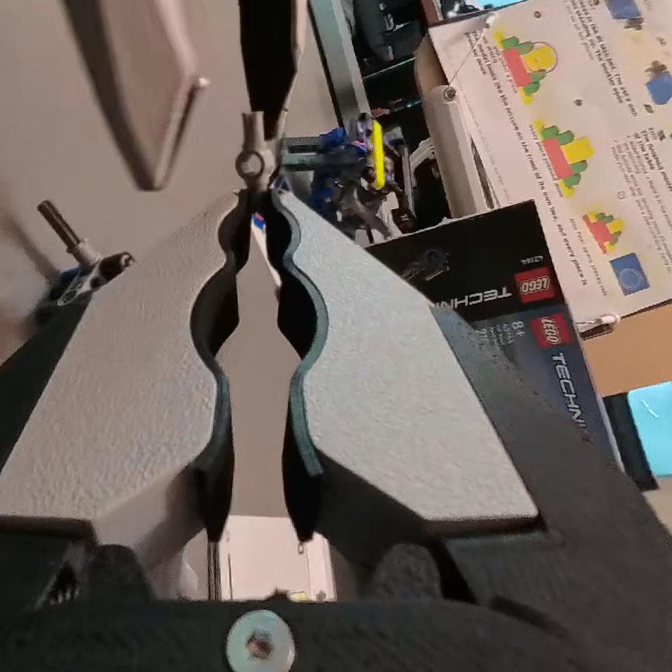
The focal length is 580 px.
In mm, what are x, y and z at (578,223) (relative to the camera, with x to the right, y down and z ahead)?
(198, -101, 502)

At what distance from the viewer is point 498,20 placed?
489 millimetres

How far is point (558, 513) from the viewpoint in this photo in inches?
2.85

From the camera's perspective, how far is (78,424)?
73 millimetres

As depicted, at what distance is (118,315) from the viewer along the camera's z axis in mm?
89

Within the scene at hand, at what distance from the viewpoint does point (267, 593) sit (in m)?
0.251

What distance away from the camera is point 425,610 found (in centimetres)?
5.8

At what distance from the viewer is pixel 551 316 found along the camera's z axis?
394 mm

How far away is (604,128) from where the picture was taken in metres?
0.505

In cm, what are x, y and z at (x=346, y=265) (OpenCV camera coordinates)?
(0.1, -1.4, 10.4)

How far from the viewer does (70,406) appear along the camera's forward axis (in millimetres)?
75

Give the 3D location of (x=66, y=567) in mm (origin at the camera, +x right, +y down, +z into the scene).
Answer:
(-28, 23, 61)
